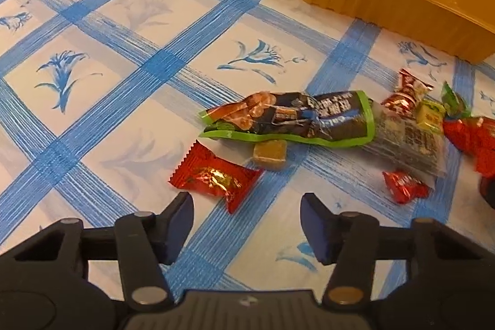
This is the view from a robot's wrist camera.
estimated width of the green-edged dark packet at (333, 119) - 3 cm.
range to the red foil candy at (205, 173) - 19 cm.
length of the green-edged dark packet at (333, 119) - 11 cm.
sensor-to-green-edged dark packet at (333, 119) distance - 21 cm.
